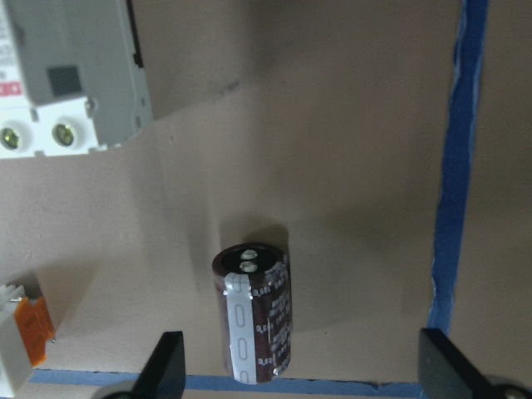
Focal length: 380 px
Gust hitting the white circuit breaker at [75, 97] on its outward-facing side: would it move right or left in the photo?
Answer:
right
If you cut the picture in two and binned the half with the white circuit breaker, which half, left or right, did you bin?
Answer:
left
